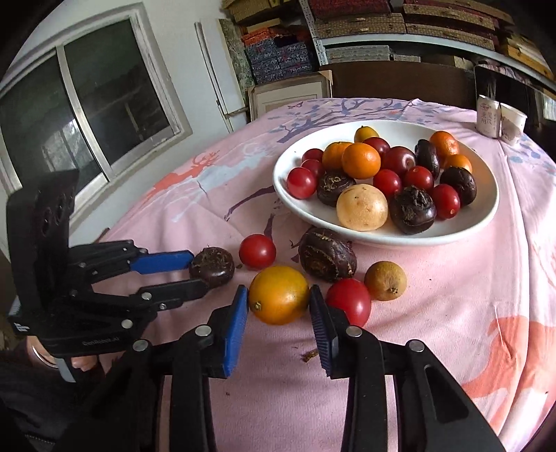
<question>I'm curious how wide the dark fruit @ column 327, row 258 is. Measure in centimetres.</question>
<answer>4.2 centimetres</answer>
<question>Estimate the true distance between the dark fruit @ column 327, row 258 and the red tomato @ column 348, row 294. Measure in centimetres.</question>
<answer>2.7 centimetres</answer>
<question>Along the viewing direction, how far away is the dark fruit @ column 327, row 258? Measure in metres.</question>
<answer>0.131 metres</answer>
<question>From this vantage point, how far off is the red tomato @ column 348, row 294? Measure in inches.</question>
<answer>4.5 inches</answer>
